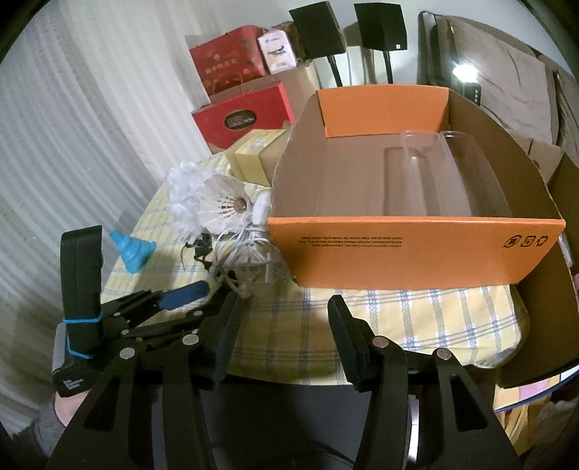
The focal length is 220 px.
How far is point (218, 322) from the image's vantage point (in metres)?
0.088

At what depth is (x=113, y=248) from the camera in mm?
513

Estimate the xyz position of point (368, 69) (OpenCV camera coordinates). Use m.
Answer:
(0.397, -0.806, 0.767)

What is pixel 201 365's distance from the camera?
0.068 metres

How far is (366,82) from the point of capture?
83.2cm

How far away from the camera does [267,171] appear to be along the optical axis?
0.952 ft

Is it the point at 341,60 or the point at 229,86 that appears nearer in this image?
the point at 229,86

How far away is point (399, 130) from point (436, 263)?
289 mm

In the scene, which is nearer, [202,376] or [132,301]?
[202,376]

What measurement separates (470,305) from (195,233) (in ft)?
1.054

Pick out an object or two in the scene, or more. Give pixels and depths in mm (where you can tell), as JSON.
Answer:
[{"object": "orange box", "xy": [416, 249], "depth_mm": 123}, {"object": "brown carton", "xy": [543, 325]}]

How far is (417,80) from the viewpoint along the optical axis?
28.55 inches

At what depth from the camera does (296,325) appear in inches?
7.22

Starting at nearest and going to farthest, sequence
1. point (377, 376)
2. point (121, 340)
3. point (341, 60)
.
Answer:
point (377, 376), point (121, 340), point (341, 60)

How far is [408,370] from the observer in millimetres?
62

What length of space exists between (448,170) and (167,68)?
71.6 cm

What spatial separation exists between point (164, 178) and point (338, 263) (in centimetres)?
52.1

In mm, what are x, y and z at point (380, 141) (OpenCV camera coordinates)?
(159, -163, 318)
